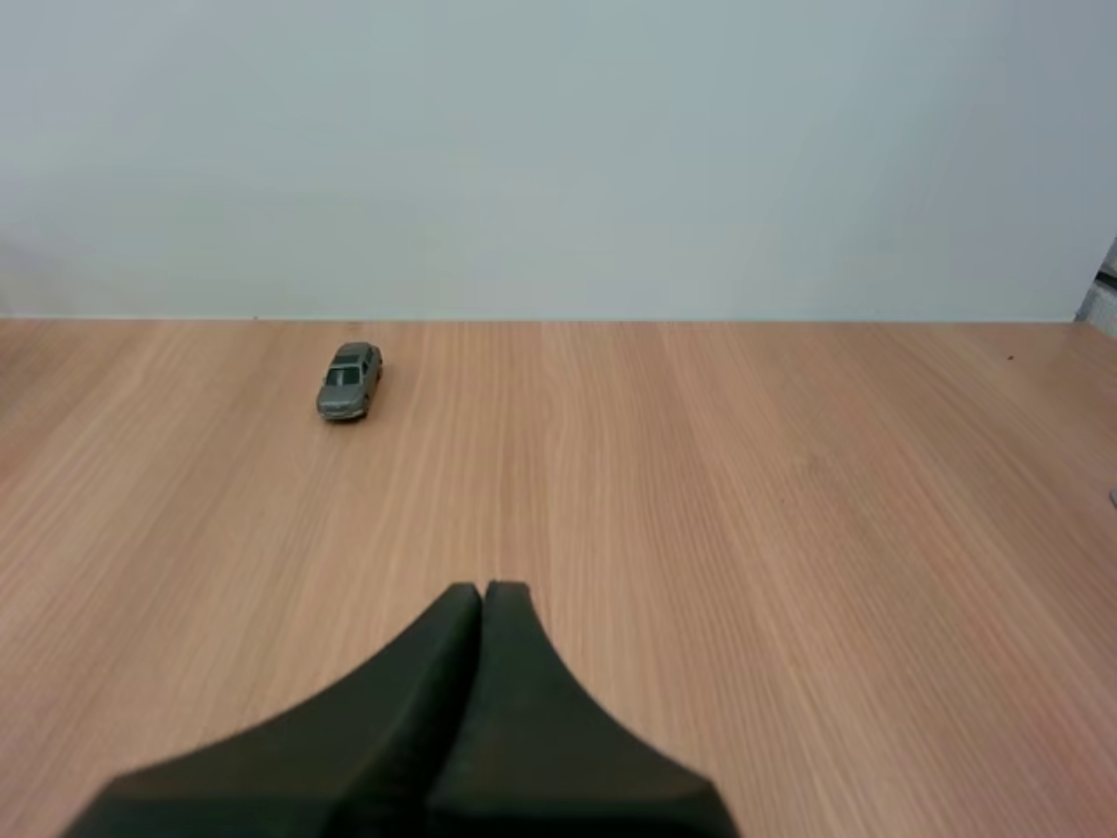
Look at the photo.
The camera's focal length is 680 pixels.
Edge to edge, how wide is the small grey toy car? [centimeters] 2.8 cm
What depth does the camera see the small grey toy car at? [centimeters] 37.2 cm
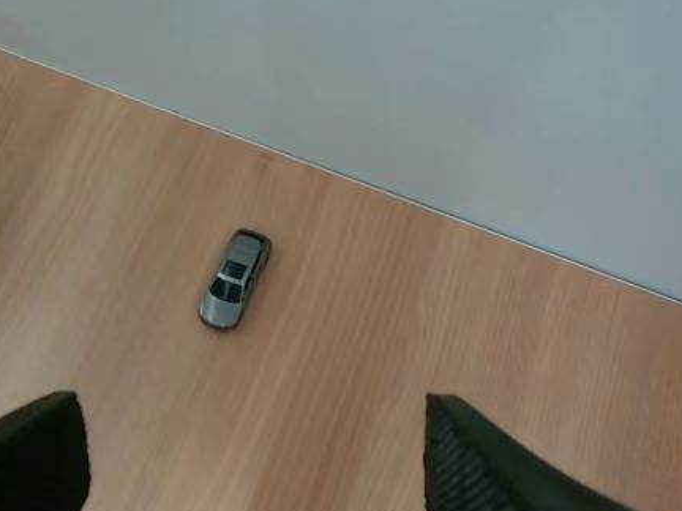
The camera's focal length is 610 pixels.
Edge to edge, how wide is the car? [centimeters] 2.4 cm
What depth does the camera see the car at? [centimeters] 38.1 cm
